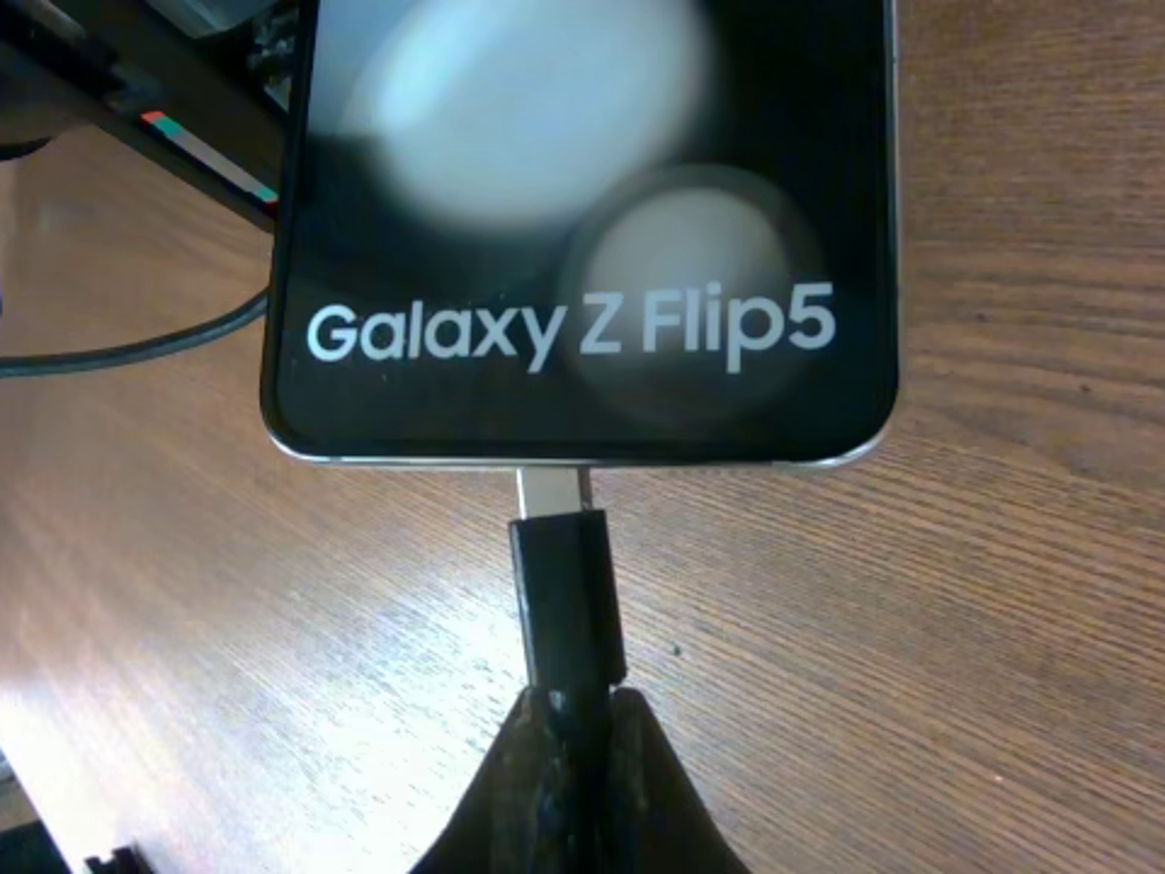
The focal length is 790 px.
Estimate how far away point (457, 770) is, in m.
0.259
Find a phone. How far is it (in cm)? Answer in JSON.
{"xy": [586, 287], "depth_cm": 8.5}
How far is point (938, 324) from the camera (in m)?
0.169
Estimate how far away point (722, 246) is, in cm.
8.2
